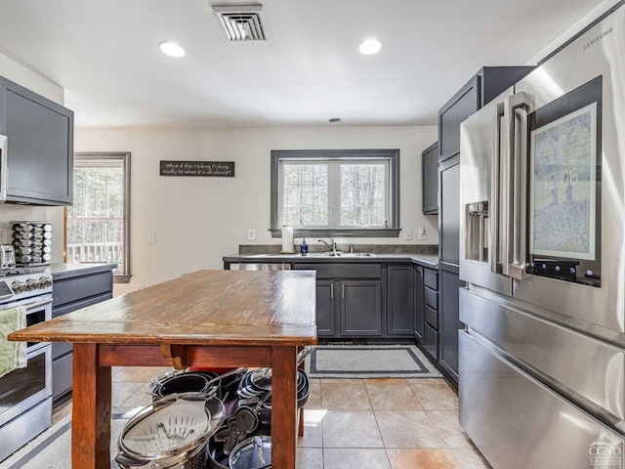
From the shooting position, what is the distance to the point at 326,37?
208 cm

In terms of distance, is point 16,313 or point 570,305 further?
point 16,313

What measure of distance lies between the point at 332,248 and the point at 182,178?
1989 millimetres

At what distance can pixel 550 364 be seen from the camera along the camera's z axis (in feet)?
3.54

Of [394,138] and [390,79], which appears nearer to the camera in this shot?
[390,79]

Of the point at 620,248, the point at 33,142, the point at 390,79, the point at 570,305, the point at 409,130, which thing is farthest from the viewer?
the point at 409,130

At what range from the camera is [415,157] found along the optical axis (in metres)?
3.77

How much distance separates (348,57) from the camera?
2.32 meters

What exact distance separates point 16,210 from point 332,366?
279 cm

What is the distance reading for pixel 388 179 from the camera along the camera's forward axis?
3.84 meters

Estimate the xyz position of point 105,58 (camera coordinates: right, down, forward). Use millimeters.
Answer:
(-1524, -1300, 2340)

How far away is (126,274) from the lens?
12.3ft

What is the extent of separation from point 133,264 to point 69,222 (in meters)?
0.94

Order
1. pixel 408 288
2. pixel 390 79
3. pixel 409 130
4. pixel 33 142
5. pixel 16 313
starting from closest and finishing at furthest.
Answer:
pixel 16 313, pixel 33 142, pixel 390 79, pixel 408 288, pixel 409 130

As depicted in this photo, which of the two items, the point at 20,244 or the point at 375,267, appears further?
the point at 375,267

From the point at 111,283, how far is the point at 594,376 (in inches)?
116

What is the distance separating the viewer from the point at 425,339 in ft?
9.35

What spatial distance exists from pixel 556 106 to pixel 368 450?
175 cm

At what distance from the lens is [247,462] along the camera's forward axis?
1139 mm

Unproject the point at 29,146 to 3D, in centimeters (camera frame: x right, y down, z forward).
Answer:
(-194, -61, 218)

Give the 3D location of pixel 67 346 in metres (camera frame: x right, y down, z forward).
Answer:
(-1.64, 0.75, 2.12)

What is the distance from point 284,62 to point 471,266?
1927 millimetres

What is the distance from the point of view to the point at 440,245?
2.41 m
